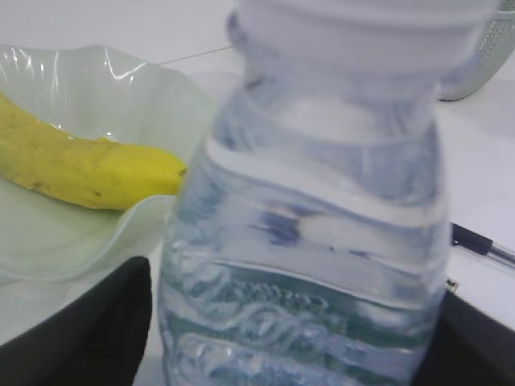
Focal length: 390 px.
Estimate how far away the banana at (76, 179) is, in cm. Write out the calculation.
Actual span ≈ 3.9 cm
Edge pixels: (68, 202), (90, 140)
Span in pixels = √((90 - 68)² + (202 - 140)²) = 66 px
Distance from the camera = focal length × actual span / span in pixels = 390 × 3.9 / 66 = 23.0 cm
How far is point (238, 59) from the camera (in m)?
0.452
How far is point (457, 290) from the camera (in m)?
0.223
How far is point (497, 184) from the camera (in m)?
0.305
